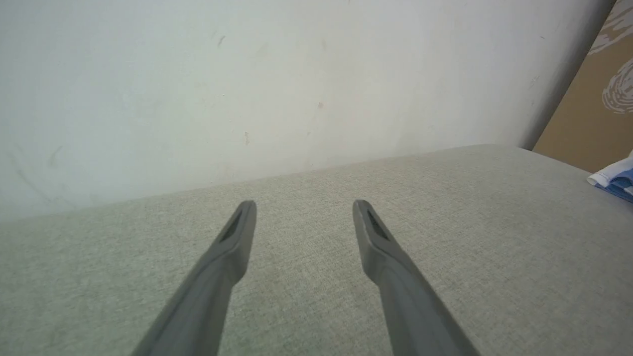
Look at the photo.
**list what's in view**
A grey surface, a pale wall with some marks, part of a brown panel with white markings, a bit of blue and white material, and the gripper's fingers.

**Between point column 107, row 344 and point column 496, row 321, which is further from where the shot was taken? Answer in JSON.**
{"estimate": "point column 496, row 321"}

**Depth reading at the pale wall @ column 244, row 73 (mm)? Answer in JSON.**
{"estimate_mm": 325}

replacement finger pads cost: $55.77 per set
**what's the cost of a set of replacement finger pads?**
$55.77 per set

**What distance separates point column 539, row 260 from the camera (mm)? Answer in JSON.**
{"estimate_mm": 183}

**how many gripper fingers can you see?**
Two gripper fingers are visible.

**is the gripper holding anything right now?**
No, there's nothing between the fingers.

